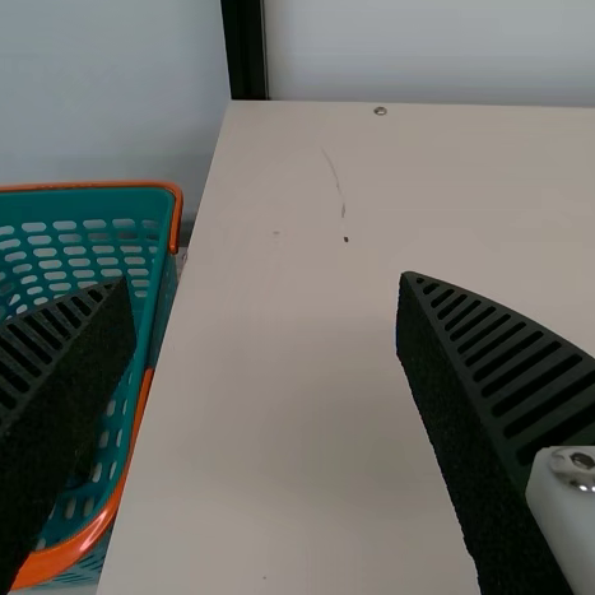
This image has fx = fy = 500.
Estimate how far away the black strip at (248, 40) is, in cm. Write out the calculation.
Actual size ~ 4.0 cm
Edges: (225, 42), (264, 40)
Apparent size = sqrt((264 - 225)**2 + (42 - 40)**2) = 39 px
Distance from the camera = focal length * actual size / apparent size = 500 * 4.0 / 39 = 51.3 cm
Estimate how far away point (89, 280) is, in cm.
60.7
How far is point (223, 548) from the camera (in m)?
0.26
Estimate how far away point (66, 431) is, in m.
0.10
